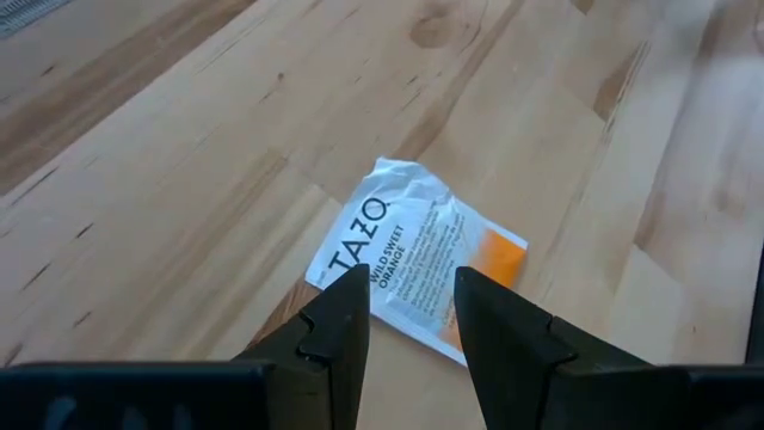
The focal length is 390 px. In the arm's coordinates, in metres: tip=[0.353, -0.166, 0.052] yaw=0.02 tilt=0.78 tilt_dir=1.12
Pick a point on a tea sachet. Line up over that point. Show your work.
Tea sachet: at (416, 258)
Going straight down, the gripper lands at: (362, 302)
Offset right in the picture ≈ 0.020 m
Offset up in the picture ≈ 0.018 m
Picture right, in the arm's axes = (cos(yaw), sin(yaw)) = (cos(0.02), sin(0.02)) = (1.000, 0.020)
Picture up, in the arm's axes = (-sin(yaw), cos(yaw)) = (-0.020, 1.000)
Move = offset right * picture right + offset up * picture up = 0.020 * (1.000, 0.020) + 0.018 * (-0.020, 1.000) = (0.020, 0.018) m
New position = tip + move = (0.353, -0.166) + (0.020, 0.018) = (0.373, -0.148) m
Distance to move = sqrt(0.020^2 + 0.018^2) = 0.027 m
Lined up before the move (within 0.02 m)? 0.027 >= 0.02, so no
